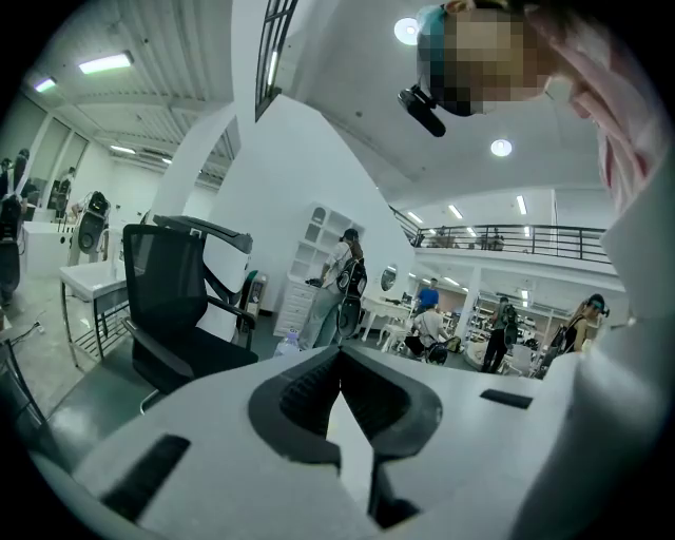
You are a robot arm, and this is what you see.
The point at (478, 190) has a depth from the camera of 4.39 metres.
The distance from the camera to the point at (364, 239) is 2.82 metres.
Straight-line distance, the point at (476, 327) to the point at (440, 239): 3.35 metres.
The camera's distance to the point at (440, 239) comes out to 5.42 metres.
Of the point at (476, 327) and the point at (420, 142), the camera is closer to the point at (476, 327).
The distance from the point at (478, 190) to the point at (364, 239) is 5.52 metres.
